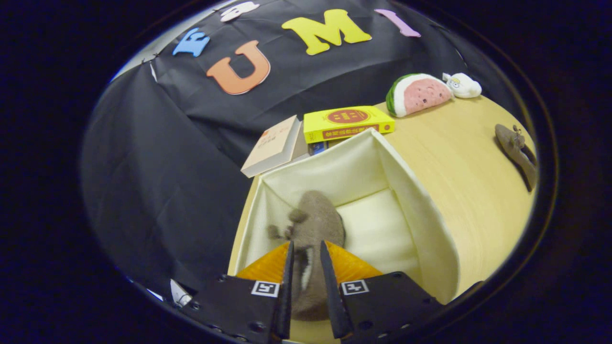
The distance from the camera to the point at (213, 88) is 0.56 m.
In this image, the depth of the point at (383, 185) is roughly 0.25 m.
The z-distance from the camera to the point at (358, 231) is 0.24 m.
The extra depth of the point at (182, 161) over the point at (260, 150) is 0.11 m.
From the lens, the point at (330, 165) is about 0.22 m away.
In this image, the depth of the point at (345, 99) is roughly 0.66 m.
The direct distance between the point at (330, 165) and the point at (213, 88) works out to 0.83 m.
